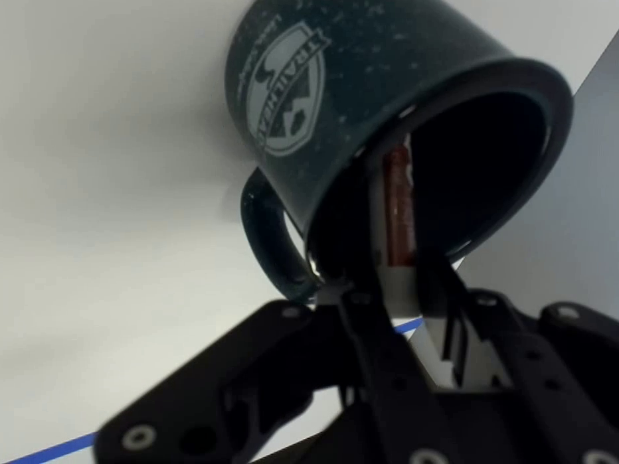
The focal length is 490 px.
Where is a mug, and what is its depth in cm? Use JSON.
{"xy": [361, 68], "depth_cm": 13.9}
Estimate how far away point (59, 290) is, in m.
0.25
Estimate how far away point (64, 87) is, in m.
0.17
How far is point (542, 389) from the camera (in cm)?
8.7
